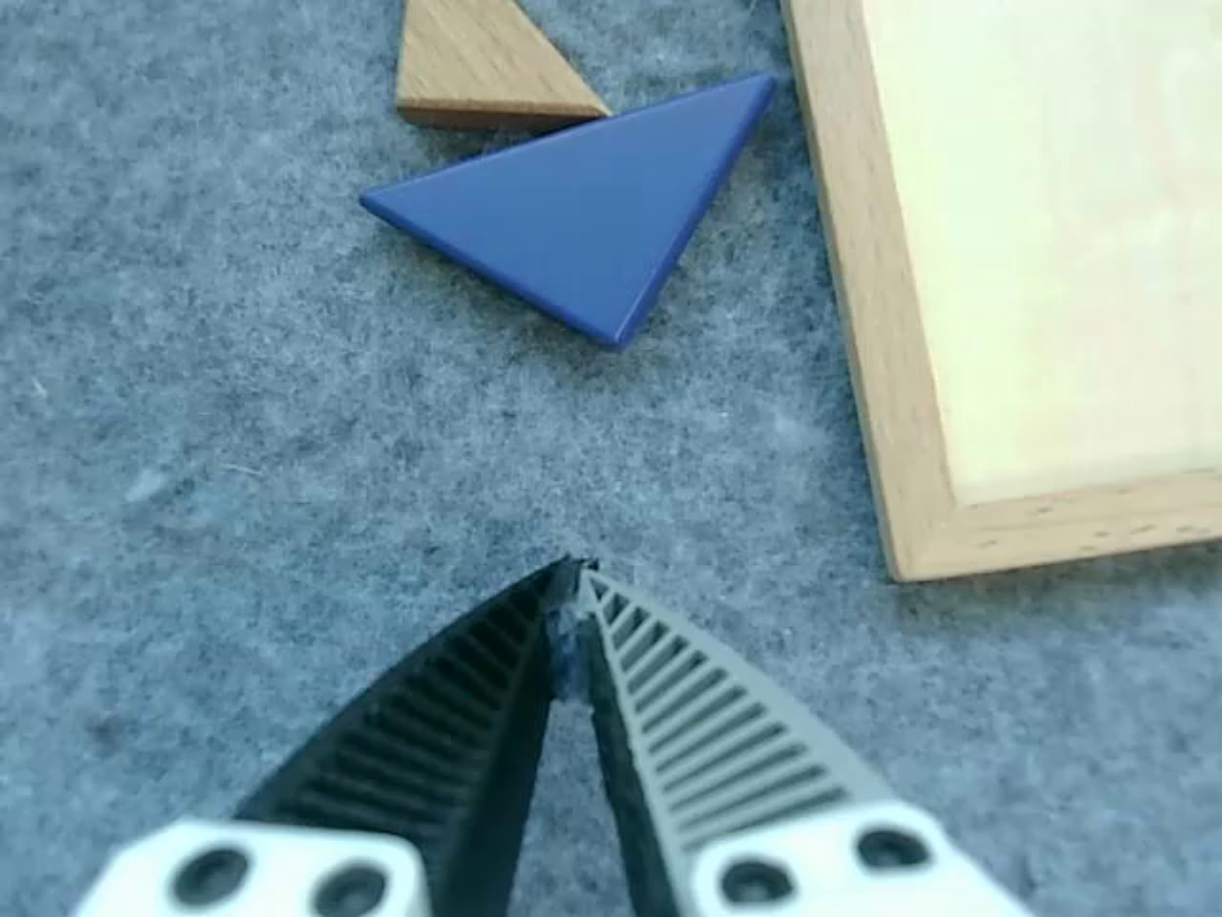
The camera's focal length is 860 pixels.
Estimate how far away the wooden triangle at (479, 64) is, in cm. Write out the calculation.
True span ~ 2.7 cm
Opposite edges: (398, 62), (574, 67)
Apparent span = sqrt((574 - 398)**2 + (67 - 62)**2) = 176 px
Depth = focal length * true span / apparent span = 860 * 2.7 / 176 = 13.2 cm
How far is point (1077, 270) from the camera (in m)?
0.125
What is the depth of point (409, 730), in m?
0.094
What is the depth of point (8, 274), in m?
0.147
